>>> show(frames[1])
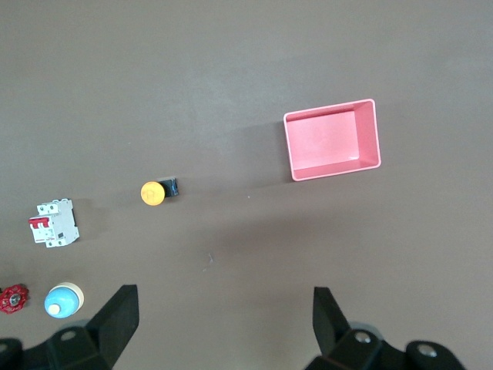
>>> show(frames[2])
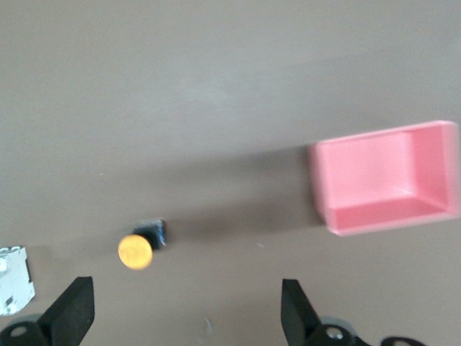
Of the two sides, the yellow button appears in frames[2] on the left.
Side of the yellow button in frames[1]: left.
